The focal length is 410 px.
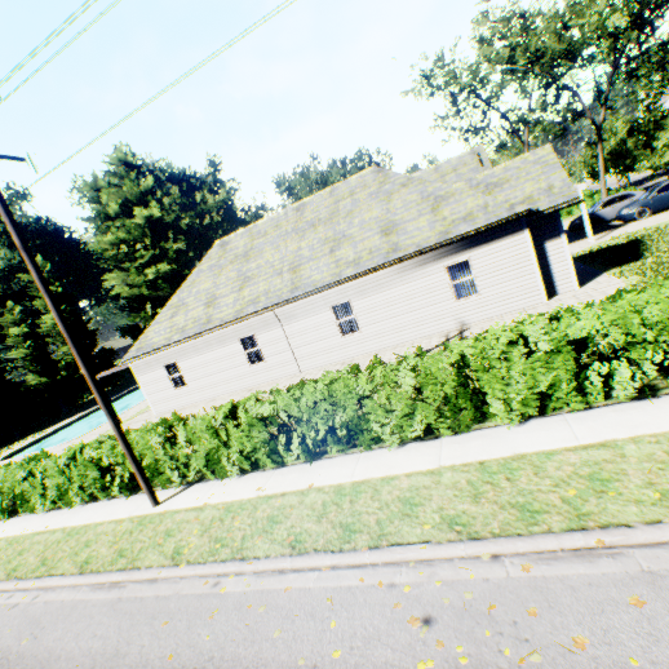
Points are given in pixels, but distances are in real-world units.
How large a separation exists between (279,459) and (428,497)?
430 centimetres

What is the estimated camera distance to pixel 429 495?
6.69m

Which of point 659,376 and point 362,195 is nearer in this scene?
point 659,376

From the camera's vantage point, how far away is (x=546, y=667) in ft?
12.2

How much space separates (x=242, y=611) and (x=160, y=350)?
56.8 feet

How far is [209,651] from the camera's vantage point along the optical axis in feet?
17.1

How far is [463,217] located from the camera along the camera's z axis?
16292 mm

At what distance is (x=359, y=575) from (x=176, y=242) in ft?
163

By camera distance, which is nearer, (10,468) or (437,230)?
(10,468)

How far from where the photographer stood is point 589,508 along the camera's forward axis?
5281 mm

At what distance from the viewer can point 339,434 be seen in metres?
9.08

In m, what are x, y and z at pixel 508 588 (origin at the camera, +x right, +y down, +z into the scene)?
(1.99, 2.92, 4.67)

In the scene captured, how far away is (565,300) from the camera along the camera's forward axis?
1519 centimetres

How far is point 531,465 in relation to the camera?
653cm

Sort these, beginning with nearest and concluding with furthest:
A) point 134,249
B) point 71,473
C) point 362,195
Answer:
point 71,473, point 362,195, point 134,249

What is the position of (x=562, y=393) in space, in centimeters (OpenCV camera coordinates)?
(404, 106, 748)

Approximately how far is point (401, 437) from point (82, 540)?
8.28m

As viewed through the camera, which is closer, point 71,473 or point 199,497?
point 199,497

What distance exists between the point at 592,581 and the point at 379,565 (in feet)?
8.45

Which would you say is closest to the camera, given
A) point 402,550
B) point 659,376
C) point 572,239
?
point 402,550

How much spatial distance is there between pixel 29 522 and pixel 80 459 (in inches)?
132

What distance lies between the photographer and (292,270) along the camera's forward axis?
63.9 ft

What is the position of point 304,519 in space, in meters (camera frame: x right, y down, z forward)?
(-0.55, 3.35, 7.25)
